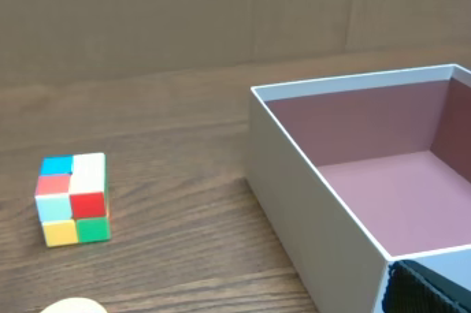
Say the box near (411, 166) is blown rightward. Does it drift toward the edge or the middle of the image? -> the edge
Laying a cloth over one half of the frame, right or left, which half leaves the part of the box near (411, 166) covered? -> right
